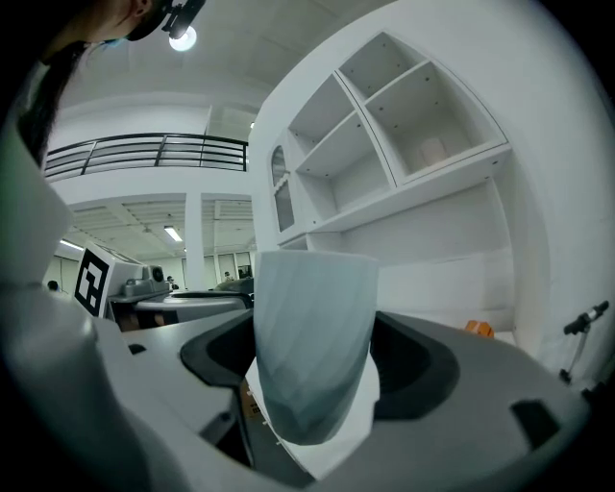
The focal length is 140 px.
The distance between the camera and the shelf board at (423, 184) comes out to 279 mm.
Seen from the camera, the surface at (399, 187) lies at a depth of 316 mm.
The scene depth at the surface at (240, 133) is 3128 mm.
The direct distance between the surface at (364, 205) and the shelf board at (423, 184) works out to 168 mm.
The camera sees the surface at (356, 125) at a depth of 430 mm.
